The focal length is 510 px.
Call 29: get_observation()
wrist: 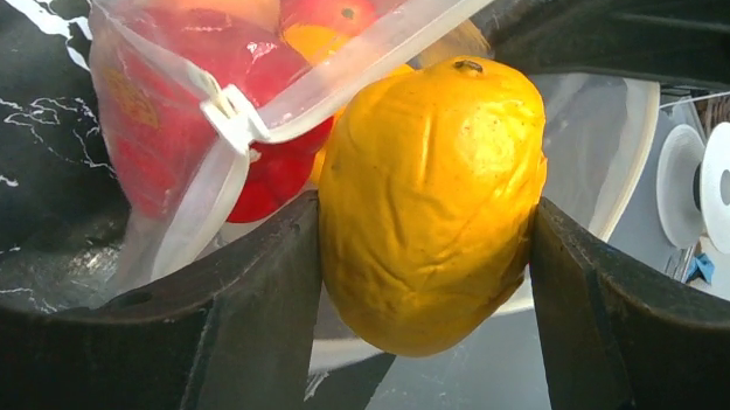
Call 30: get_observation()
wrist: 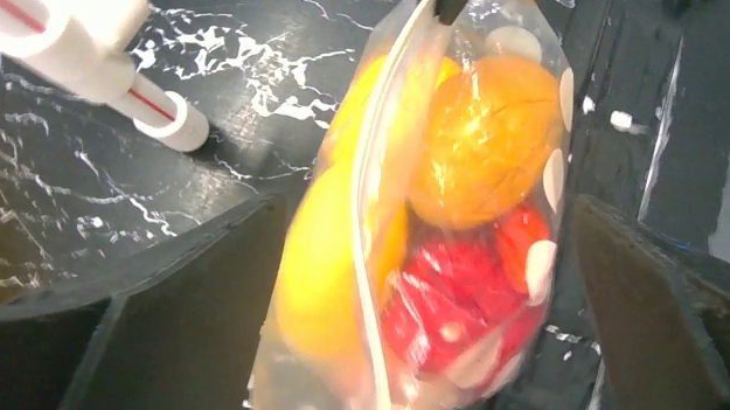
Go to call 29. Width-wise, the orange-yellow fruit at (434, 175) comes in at 2.2 inches.
